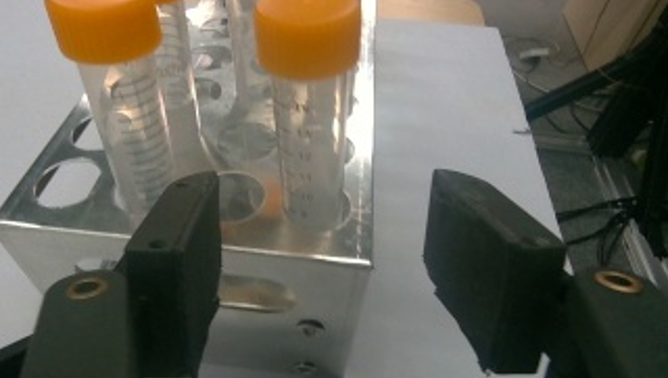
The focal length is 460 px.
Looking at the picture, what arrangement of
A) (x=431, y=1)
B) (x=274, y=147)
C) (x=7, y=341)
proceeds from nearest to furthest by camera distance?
(x=274, y=147)
(x=7, y=341)
(x=431, y=1)

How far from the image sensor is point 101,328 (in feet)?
0.19

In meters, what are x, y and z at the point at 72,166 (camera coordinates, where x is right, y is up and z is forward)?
(-0.079, 0.007, 0.130)

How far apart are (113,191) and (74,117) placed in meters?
0.04

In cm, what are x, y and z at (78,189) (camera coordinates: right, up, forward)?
(-7.4, 0.0, 12.6)

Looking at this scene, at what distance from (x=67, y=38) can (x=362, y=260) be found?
80 mm

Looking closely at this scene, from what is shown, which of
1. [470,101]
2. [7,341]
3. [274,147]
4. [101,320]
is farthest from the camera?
[470,101]

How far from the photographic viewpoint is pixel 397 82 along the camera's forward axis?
0.31 metres

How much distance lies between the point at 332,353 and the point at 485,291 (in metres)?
0.08

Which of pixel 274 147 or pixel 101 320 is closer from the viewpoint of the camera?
pixel 101 320

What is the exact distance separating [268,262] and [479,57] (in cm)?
27.3

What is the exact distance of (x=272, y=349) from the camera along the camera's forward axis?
0.15 metres

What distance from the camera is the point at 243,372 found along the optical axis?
16.2cm

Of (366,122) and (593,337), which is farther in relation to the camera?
(366,122)

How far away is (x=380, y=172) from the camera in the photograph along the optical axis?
24.5 centimetres

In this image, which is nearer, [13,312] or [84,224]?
[84,224]

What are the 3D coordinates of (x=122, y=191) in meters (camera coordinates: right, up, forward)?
(-0.056, -0.001, 0.116)

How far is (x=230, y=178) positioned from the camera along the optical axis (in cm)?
12.9

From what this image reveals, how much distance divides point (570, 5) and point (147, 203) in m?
2.21

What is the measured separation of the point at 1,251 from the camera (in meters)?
0.19

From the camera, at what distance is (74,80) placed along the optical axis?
28.0 centimetres

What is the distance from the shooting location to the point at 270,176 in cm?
13.0
